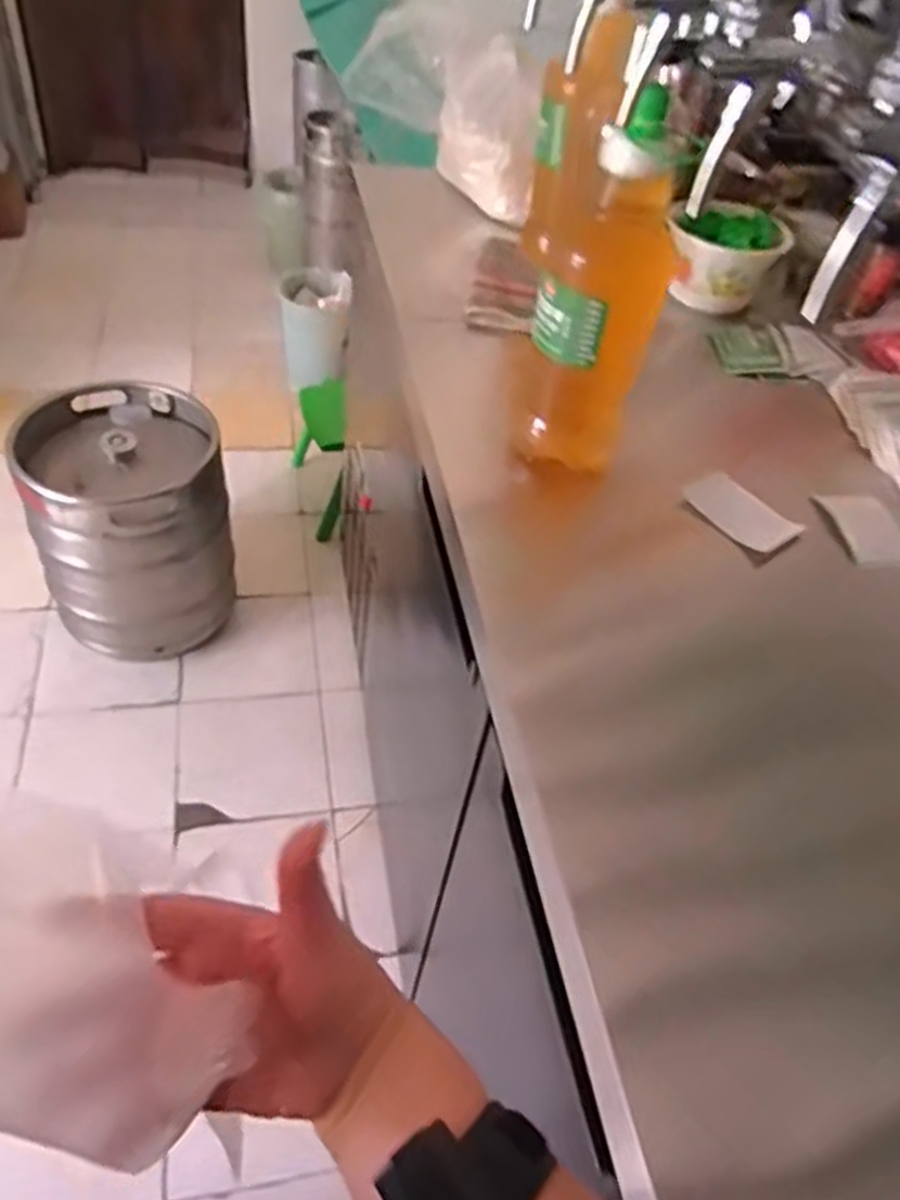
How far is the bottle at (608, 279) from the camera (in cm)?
75.9
